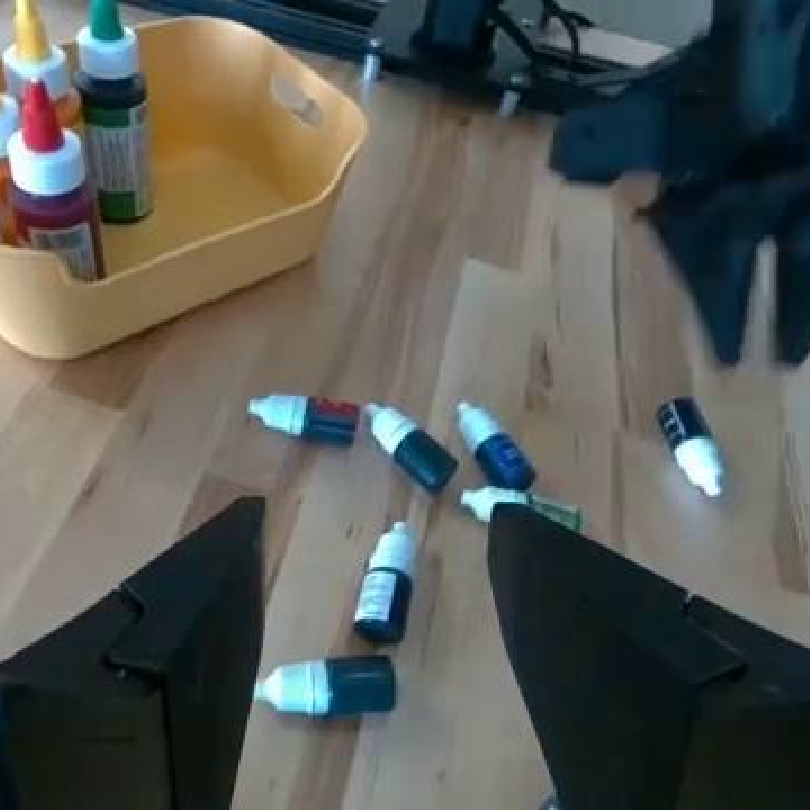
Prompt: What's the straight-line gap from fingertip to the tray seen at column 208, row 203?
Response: 358 millimeters

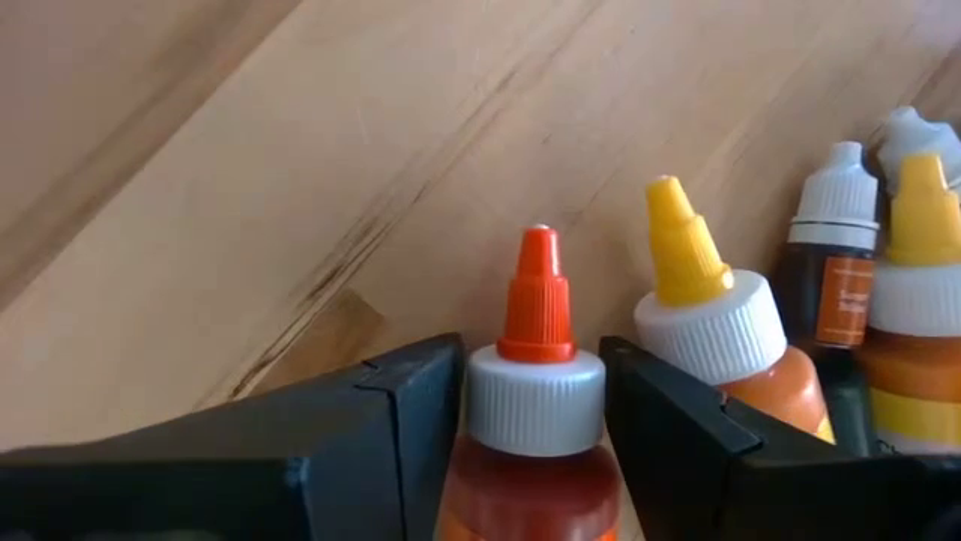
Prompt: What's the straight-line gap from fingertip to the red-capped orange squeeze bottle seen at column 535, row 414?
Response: 30 millimeters

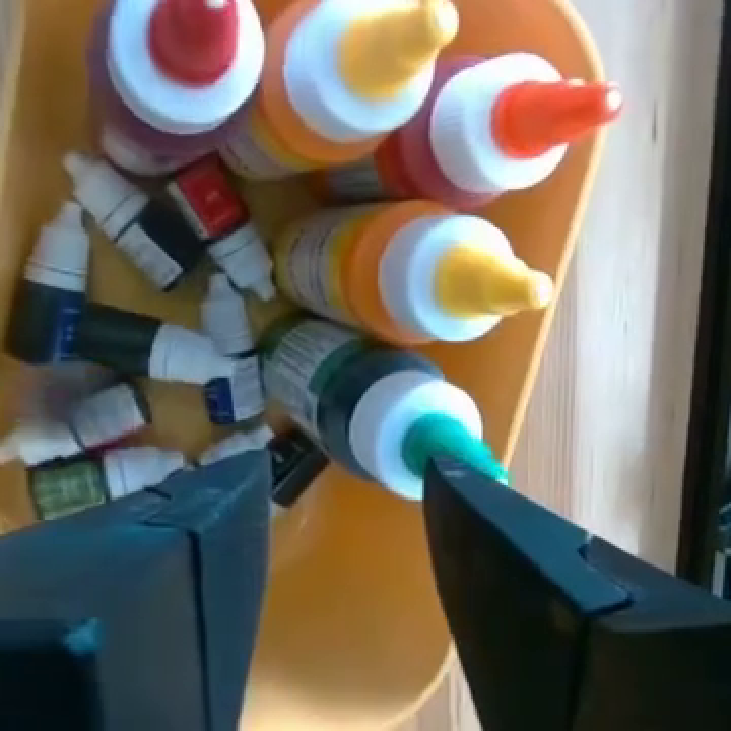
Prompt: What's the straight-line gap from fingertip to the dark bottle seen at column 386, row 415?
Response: 32 millimeters

